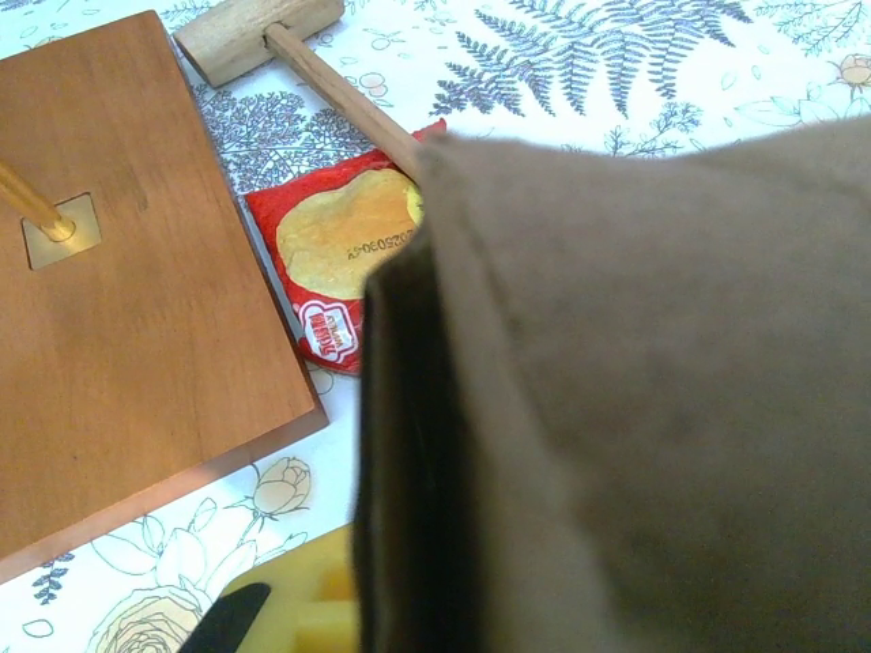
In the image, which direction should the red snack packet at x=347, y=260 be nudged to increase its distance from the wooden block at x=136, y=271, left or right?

right

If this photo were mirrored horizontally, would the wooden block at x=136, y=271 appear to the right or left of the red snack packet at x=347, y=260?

right

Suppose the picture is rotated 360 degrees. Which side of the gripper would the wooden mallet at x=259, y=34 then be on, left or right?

left

